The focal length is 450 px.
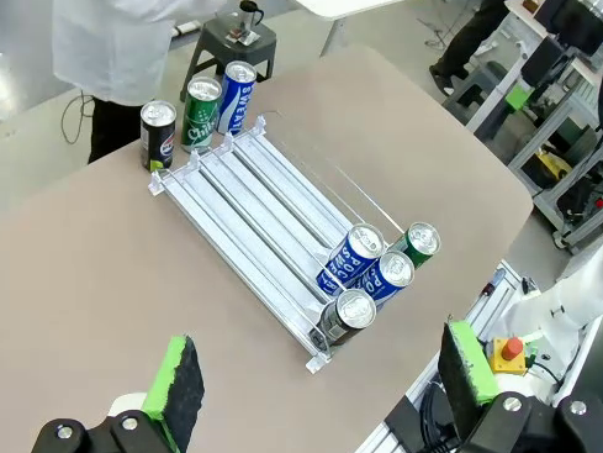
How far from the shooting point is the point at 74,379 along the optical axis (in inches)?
19.82

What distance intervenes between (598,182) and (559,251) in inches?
21.63

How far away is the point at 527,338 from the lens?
87.4 cm

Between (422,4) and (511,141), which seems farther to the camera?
(422,4)

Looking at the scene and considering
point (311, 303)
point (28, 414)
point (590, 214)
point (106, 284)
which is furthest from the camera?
point (590, 214)

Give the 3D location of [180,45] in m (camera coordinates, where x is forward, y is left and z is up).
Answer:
(2.172, 0.635, 0.959)

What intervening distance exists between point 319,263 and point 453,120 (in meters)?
0.574

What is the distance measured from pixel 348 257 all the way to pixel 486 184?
524 millimetres

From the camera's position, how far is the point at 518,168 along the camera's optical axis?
216.2 cm

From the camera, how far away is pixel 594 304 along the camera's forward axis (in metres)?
0.739

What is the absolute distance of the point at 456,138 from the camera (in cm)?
99.3

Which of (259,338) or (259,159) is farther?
(259,159)

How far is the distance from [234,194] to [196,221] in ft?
0.271

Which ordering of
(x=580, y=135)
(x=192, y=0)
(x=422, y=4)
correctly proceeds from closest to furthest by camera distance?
(x=192, y=0) → (x=580, y=135) → (x=422, y=4)

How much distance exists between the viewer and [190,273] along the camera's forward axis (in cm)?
63.1

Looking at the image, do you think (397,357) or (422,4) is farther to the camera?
(422,4)

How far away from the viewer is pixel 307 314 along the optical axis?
0.645 meters

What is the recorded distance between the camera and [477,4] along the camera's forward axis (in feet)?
11.473

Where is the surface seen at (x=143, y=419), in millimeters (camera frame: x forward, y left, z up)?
(96, 38, -47)

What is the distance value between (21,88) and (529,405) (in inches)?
87.35

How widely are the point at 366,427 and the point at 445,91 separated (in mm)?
2499

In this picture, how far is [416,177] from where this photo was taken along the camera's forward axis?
88.0cm

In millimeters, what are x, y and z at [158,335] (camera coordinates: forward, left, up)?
(572, 192, -148)
